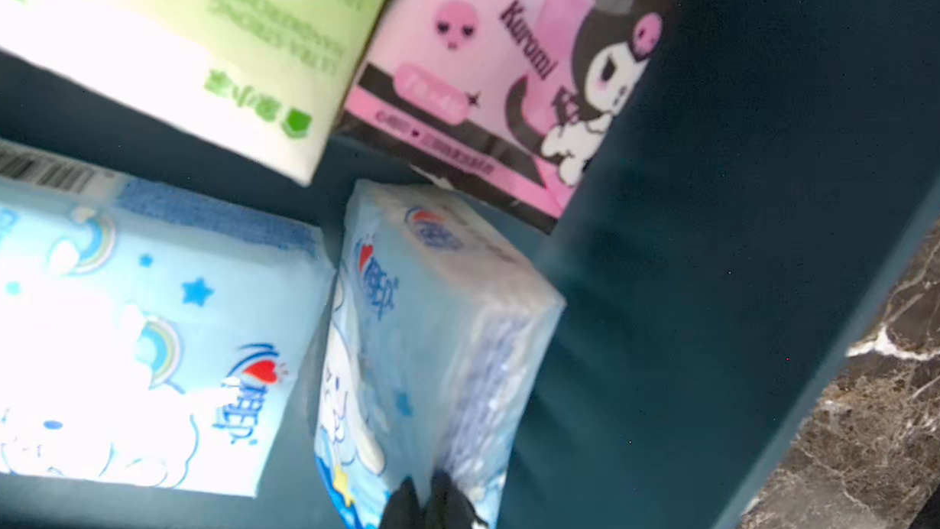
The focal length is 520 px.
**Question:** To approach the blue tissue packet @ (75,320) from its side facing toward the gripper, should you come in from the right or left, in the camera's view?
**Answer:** right

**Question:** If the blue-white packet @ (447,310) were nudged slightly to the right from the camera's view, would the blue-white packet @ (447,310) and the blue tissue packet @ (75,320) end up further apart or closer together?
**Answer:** further apart

